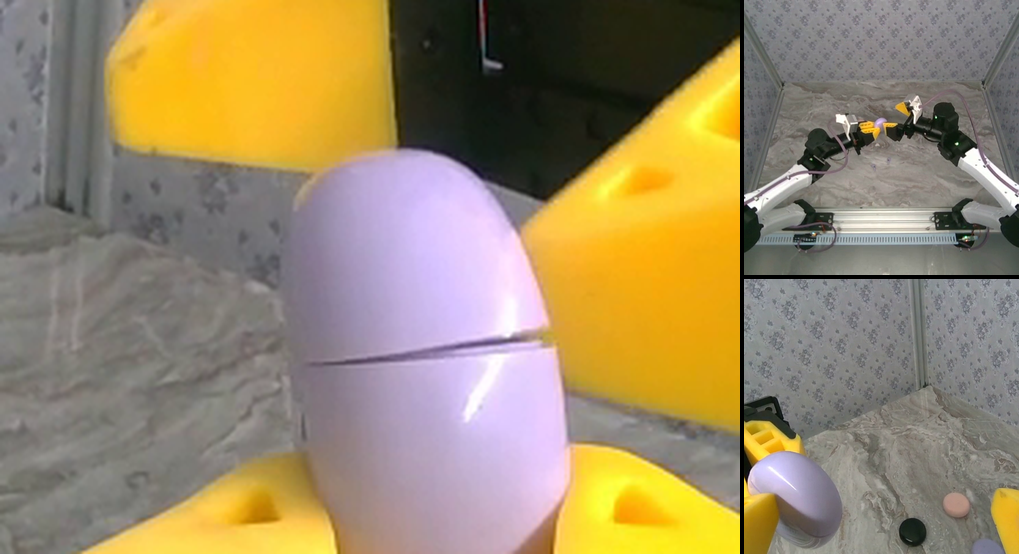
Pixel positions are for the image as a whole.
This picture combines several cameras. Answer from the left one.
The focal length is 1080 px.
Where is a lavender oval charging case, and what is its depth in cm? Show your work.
Position in the image: (425, 401)
Edge pixels: (306, 452), (564, 420)
Span in the image = √((564 - 306)² + (452 - 420)²) = 260 px
Actual span ≈ 2.0 cm
Distance = focal length × actual span / span in the image = 1080 × 2.0 / 260 = 8.3 cm
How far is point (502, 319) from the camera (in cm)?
8.1
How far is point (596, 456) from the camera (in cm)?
8.6
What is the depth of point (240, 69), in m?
0.184
